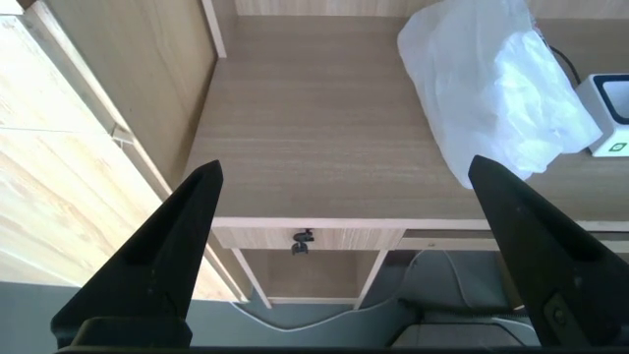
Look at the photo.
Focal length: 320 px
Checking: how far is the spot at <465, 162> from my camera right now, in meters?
0.409 meters.
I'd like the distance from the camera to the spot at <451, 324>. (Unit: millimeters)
1004 millimeters.
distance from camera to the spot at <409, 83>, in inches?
22.0 inches.
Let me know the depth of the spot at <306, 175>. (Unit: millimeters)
450 millimeters.
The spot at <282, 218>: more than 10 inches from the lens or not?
Yes.
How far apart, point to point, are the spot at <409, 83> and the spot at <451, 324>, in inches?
31.4 inches.
